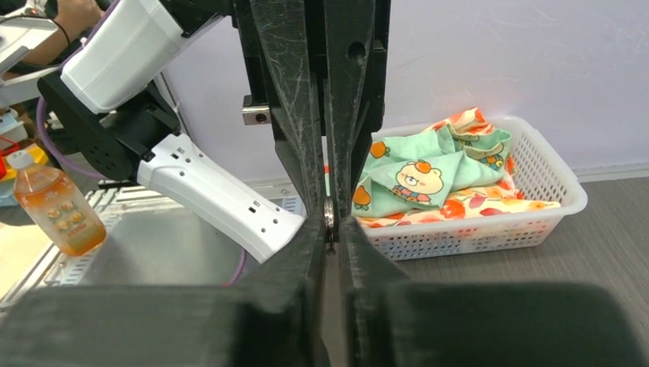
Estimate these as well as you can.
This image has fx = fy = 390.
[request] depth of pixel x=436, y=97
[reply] 66.4 cm
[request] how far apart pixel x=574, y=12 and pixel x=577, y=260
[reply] 37.0 cm
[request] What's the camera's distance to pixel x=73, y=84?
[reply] 37.5 cm
